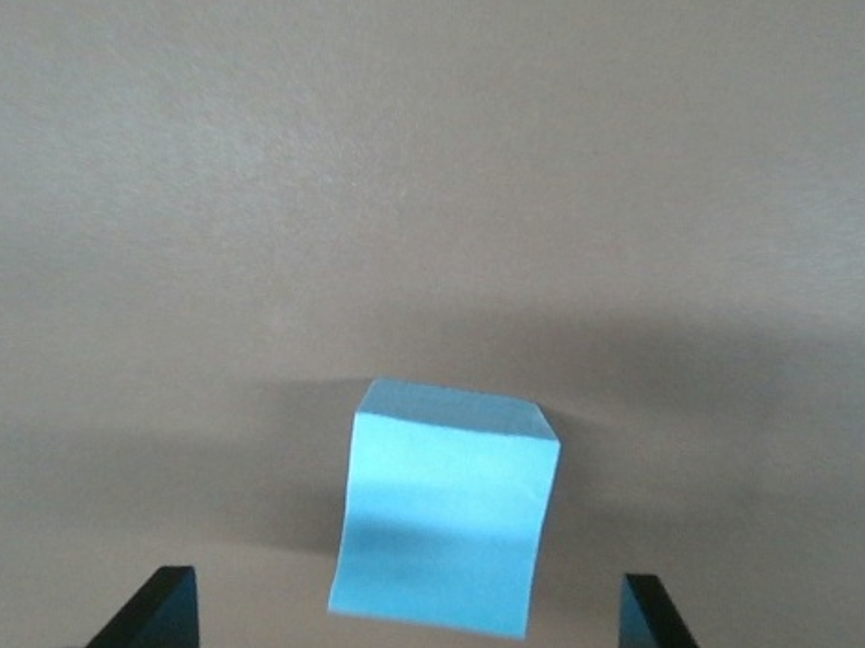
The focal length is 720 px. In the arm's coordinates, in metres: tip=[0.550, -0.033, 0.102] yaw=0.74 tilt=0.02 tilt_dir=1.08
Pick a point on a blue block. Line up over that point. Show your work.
Blue block: pixel (451, 465)
Spot straight below the gripper: (417, 538)
Gap right in the picture ≈ 0.012 m
Gap up in the picture ≈ 0.022 m
Picture right, in the arm's axes = (cos(yaw), sin(yaw)) = (cos(0.74), sin(0.74)) = (0.738, 0.674)
Picture up, in the arm's axes = (-sin(yaw), cos(yaw)) = (-0.674, 0.738)
Move = gap right * picture right + gap up * picture up = 0.012 * (0.738, 0.674) + 0.022 * (-0.674, 0.738) = (-0.006, 0.024) m
Target = tip + move = (0.550, -0.033) + (-0.006, 0.024) = (0.544, -0.009) m
Distance to move = sqrt((-0.006)^2 + 0.024^2) = 0.025 m
Lined up before the move (within 0.02 m)? 0.025 >= 0.02, so no
